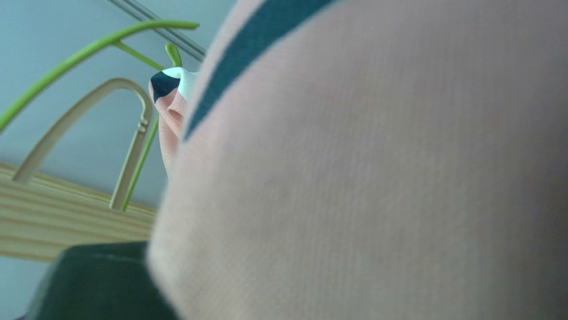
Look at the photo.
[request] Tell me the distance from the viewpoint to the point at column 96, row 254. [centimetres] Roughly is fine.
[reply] about 3 cm
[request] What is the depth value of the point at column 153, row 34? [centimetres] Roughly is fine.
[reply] about 76 cm
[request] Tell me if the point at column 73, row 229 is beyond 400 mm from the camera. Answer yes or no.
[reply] no
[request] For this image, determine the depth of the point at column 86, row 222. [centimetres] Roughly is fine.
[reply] about 22 cm
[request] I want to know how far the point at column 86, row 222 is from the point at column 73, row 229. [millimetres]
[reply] about 9 mm
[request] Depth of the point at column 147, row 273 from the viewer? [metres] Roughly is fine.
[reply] about 0.03 m
